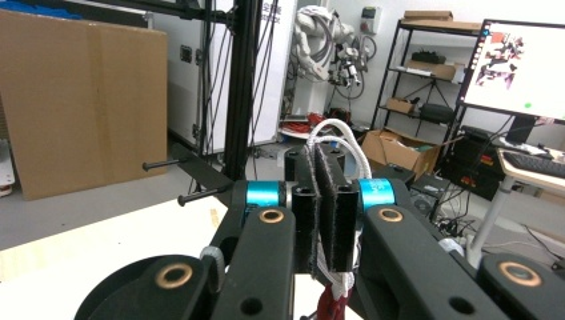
Prompt: Is the surface at column 100, row 156 less than 3.3 m away from where the picture was taken?
Response: yep

Prompt: Tell me how far into the scene the surface at column 432, row 42 sits, measured from the camera.
Response: 2.71 m

Prompt: Which is closest to the camera between the surface at column 421, row 36 and the surface at column 196, row 163?
Response: the surface at column 196, row 163

Prompt: please estimate depth for the surface at column 109, row 267
Response: 0.38 m

Prompt: Report the point-to-point distance between the surface at column 421, row 36 and the surface at column 100, row 156.
Response: 2.87 m

Prompt: How much farther off is the surface at column 541, row 242 than the surface at column 480, row 71?
Response: 0.57 m

Prompt: Find the real distance, not the image one, between the surface at column 541, row 242 and the surface at column 432, row 42.
Response: 1.87 m

Prompt: how far is the surface at column 196, row 163 from the surface at column 109, row 267 in real life
Response: 0.23 m

